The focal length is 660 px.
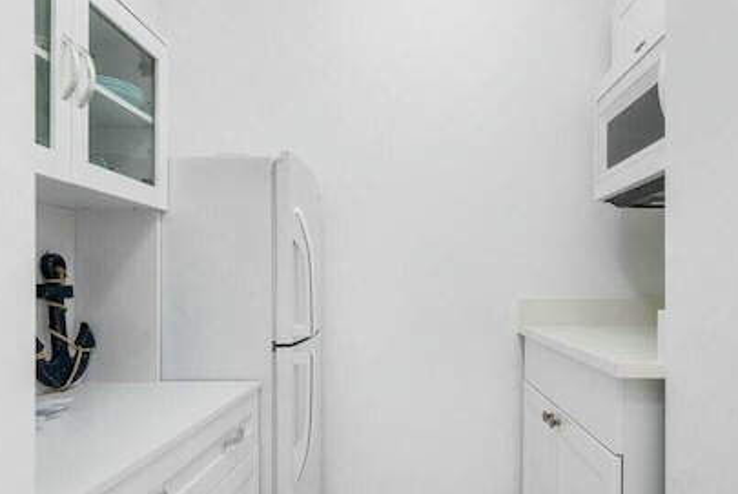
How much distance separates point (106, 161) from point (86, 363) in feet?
1.76

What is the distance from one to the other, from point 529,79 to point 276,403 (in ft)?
5.48

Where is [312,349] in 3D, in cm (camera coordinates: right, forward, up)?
(-20, 225, -36)

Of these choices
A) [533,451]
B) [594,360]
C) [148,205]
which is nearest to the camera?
[594,360]

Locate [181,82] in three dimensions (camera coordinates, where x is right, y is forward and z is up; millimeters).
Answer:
(-767, 2724, 664)

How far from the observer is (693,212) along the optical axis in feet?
3.95

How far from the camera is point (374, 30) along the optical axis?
2.74m

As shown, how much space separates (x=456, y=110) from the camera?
2712mm

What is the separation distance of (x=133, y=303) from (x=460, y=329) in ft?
4.25

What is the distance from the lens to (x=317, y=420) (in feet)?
7.76

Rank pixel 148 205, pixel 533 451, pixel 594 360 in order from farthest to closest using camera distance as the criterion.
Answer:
pixel 533 451 > pixel 148 205 > pixel 594 360

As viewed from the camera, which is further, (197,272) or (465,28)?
(465,28)

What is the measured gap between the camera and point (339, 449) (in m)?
2.61

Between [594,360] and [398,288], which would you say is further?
[398,288]

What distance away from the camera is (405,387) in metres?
2.63

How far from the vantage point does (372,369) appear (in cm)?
263

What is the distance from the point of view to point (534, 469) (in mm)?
2331

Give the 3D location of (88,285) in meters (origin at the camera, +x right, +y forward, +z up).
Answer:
(-0.84, 1.95, -0.12)

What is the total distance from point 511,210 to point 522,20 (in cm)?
76

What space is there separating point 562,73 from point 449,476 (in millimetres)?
1677

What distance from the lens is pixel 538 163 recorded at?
2.68m

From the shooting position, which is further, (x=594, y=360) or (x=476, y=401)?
(x=476, y=401)

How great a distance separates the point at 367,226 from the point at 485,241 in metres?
0.48
